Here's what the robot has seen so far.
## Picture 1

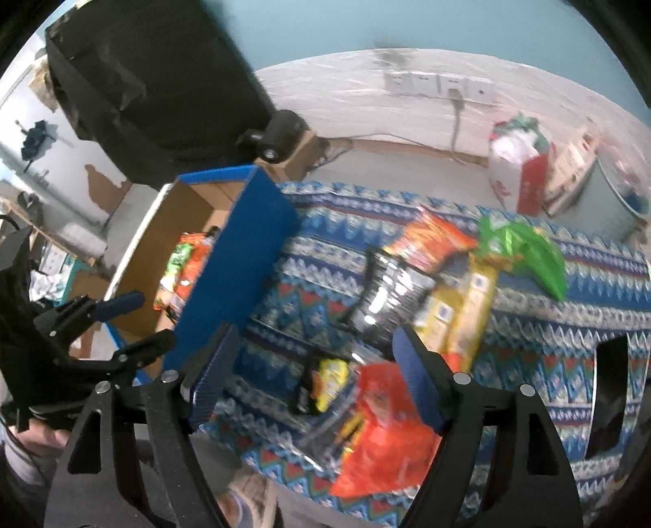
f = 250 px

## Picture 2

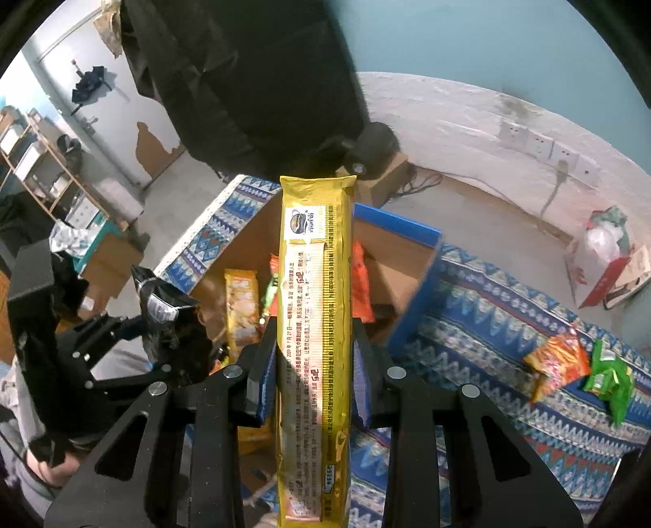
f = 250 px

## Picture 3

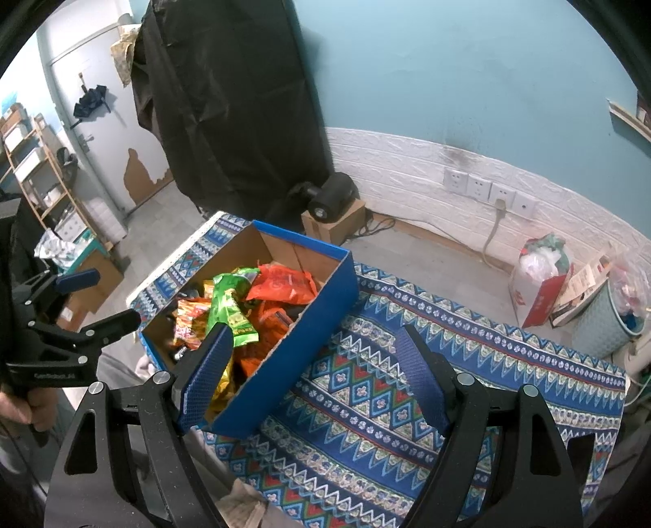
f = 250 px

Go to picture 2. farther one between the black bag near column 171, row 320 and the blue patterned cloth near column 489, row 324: The blue patterned cloth
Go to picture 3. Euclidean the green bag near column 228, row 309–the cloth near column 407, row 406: 28.5 cm
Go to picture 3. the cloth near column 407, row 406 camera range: 29.8 cm
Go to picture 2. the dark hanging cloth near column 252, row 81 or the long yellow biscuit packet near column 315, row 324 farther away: The dark hanging cloth
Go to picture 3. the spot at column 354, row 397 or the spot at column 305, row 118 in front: The spot at column 354, row 397
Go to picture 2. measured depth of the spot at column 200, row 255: 50.3 cm
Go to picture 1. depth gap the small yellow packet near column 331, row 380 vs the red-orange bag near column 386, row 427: 7.2 cm
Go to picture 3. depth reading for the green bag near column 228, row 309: 31.3 cm
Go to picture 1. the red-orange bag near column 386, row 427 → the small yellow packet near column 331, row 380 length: 8.4 cm
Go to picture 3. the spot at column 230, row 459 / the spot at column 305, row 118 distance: 102.6 cm
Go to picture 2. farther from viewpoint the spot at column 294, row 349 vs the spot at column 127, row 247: The spot at column 127, row 247
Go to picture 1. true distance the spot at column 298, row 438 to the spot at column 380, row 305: 18.3 cm
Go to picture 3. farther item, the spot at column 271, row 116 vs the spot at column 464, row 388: The spot at column 271, row 116
